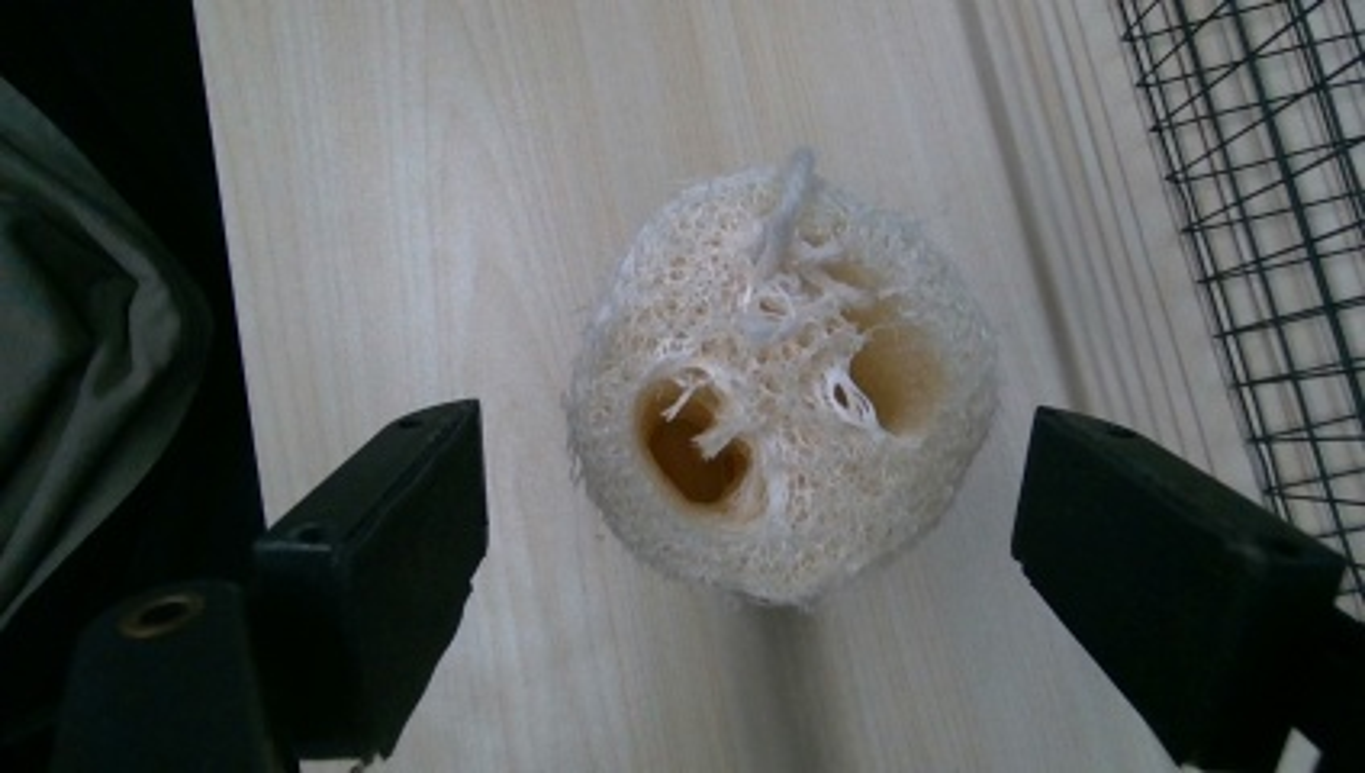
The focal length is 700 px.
Question: What's the actual width across the loofah sponge (m)?
Answer: roughly 0.057 meters

Question: How far from the camera would you say the loofah sponge is (m)?
Answer: roughly 0.095 meters

